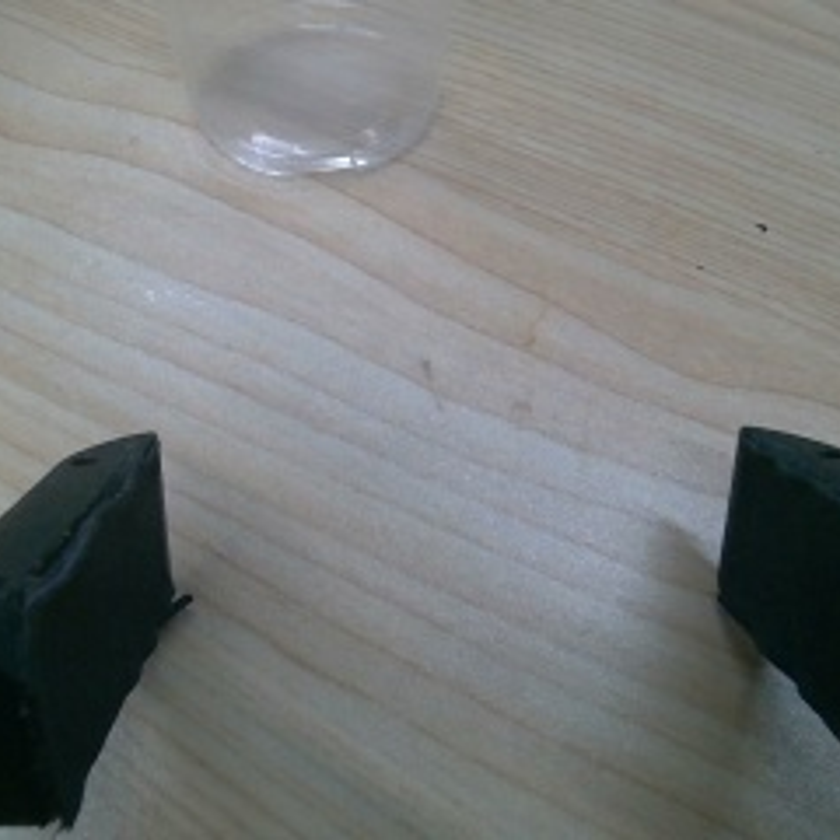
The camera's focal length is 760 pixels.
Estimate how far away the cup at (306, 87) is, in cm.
15.6
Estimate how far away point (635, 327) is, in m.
0.125
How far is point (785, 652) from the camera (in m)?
0.078
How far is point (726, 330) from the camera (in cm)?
12.4
